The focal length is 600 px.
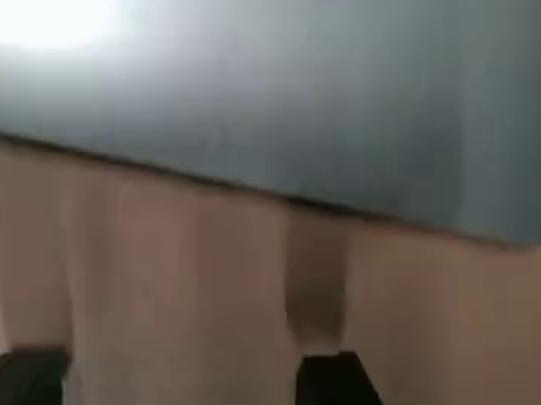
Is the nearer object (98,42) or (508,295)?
(98,42)

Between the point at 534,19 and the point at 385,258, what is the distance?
0.078 metres

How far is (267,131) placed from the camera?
0.158 meters

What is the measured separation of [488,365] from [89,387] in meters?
0.119

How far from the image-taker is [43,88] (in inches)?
5.70

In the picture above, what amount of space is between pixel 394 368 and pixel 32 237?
11.2 cm

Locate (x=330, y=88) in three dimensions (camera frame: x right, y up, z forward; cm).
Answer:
(1.6, 3.1, 16.0)

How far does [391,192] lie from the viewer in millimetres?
168

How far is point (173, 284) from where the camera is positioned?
0.554 ft

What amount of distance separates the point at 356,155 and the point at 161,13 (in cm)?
6.4

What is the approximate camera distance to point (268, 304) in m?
0.174

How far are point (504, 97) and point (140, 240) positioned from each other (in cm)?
11.0

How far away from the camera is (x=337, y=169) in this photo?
164 millimetres

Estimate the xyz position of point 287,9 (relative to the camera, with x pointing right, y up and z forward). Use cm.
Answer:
(0.4, 5.0, 15.5)

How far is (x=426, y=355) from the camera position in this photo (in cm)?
18.3

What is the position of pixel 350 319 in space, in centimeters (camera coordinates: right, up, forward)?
(2.3, -3.4, 17.8)

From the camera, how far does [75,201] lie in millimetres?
159

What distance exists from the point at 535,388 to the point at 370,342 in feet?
0.183

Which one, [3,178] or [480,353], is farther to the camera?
[480,353]

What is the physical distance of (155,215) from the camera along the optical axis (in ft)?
0.539
